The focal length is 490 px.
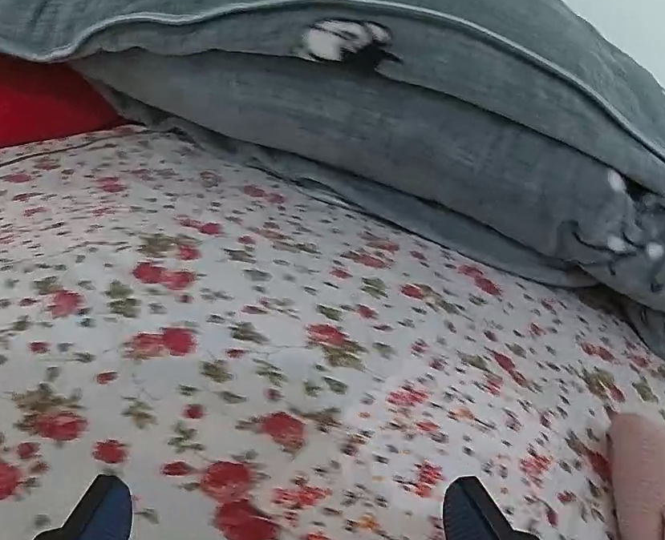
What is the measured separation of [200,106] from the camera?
17.43 inches

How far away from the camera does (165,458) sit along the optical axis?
0.171 metres

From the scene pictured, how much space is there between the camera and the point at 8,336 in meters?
0.202

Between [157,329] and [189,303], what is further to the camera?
[189,303]

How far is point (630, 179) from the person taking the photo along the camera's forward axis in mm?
362

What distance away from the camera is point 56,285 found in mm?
248

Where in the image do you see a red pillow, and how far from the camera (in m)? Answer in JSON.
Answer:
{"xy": [7, 110], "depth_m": 0.432}

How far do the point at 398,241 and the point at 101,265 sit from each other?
0.240m

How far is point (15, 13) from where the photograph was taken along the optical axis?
361mm

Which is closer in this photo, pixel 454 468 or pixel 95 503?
pixel 95 503

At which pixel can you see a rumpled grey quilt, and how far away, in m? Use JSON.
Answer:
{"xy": [376, 62], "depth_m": 0.356}

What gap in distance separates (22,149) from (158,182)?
0.174 metres

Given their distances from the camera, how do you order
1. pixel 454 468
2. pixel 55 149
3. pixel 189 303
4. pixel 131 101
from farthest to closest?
pixel 131 101
pixel 55 149
pixel 189 303
pixel 454 468

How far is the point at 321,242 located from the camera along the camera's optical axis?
1.235 feet

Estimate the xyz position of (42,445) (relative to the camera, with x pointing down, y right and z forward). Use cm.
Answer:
(6.4, -11.0, 15.6)

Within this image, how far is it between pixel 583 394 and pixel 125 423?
0.920 ft

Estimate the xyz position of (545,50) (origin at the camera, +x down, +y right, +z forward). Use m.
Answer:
(-0.184, 0.173, 0.347)

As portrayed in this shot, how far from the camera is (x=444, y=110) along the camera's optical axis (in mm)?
366

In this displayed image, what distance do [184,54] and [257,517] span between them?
38.7 cm
